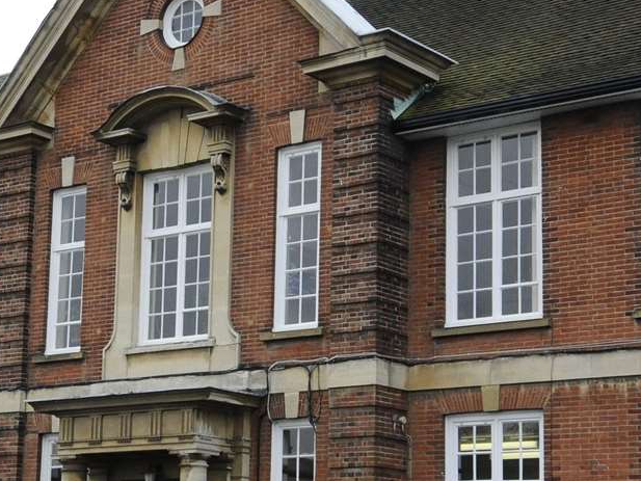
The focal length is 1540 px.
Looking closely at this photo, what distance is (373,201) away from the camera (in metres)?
18.8

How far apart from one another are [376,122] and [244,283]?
9.07 feet

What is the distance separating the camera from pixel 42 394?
21367 millimetres

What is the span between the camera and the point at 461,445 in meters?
18.4

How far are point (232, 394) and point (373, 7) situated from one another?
26.0 feet

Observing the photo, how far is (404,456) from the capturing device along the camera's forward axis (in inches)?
734

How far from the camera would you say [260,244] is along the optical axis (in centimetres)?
1997

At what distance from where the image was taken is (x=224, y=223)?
20.3 metres

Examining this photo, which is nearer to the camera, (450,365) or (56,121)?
(450,365)

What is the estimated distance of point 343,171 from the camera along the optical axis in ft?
63.0

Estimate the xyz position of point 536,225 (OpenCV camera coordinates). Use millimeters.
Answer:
(2557, -169, 18364)

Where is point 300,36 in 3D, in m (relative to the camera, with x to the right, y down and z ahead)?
(-0.26, -2.63, 20.18)

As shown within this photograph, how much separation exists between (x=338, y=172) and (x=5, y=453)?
261 inches

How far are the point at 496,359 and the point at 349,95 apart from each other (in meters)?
3.85

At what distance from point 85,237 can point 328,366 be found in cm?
485

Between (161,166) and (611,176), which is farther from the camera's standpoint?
(161,166)

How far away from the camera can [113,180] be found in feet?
71.2

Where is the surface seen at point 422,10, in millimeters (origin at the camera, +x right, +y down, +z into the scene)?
(1503, -3390, 23085)

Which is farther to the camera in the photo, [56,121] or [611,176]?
[56,121]

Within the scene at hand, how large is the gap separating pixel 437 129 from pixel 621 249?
2.94m

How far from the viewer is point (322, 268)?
19.3 metres
